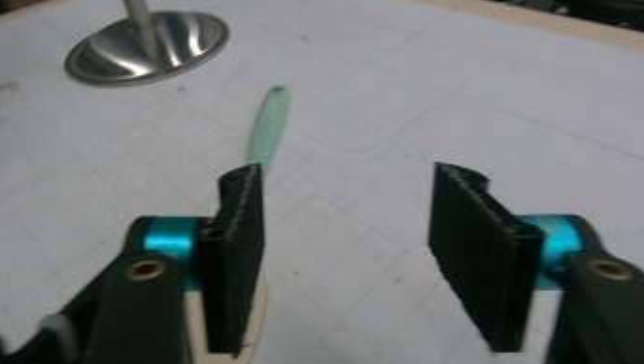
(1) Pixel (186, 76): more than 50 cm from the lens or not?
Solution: no
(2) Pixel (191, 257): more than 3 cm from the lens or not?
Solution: yes
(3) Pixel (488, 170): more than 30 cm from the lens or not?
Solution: no
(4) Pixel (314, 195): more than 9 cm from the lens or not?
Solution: yes
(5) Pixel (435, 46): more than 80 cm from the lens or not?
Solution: no
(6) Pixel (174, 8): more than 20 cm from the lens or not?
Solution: yes
